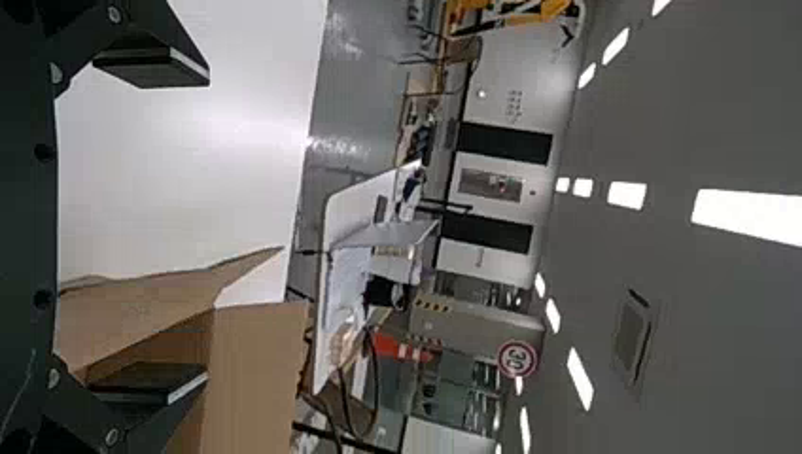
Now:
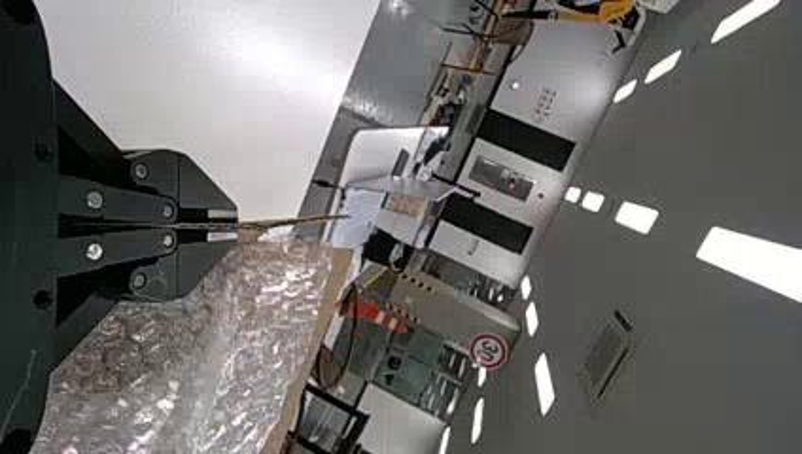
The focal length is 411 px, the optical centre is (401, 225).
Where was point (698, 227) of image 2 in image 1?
[687, 192]
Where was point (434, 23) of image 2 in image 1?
[388, 60]
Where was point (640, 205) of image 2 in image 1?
[627, 182]
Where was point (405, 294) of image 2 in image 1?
[423, 319]
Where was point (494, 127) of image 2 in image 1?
[471, 138]
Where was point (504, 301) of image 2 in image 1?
[522, 304]
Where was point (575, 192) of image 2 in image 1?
[564, 181]
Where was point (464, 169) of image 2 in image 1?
[452, 185]
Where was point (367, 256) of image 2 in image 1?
[370, 302]
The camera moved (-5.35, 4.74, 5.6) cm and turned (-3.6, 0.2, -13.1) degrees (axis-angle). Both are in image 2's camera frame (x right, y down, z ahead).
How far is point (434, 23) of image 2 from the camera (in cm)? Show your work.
In image 1: (388, 60)
Lens distortion: small
Without the rotation = (388, 60) rotated by (3.6, -0.2, 13.1) degrees = (428, 31)
Disparity in y = 31 - 23 = 8 px, too small to triangulate
Estimated depth ≈ 363.8 cm
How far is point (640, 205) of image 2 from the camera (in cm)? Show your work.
In image 1: (627, 182)
Lens distortion: small
Without the rotation = (627, 182) rotated by (3.6, -0.2, 13.1) degrees = (633, 209)
Disparity in x = 633 - 640 = -7 px, too small to triangulate
Estimated depth ≈ 494.0 cm
